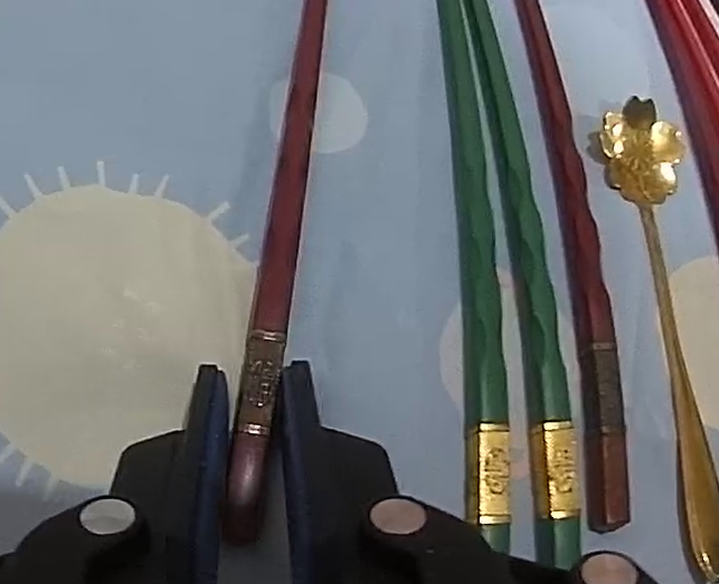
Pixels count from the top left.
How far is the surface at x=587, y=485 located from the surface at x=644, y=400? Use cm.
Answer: about 2.5 cm
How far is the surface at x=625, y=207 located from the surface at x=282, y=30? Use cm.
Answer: about 9.9 cm
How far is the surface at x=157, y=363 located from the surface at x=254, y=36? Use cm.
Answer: about 8.6 cm
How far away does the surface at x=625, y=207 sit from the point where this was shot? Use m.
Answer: about 0.167 m
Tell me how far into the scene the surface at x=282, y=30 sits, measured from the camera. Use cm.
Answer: about 16.4 cm
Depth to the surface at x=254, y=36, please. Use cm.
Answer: about 16.1 cm
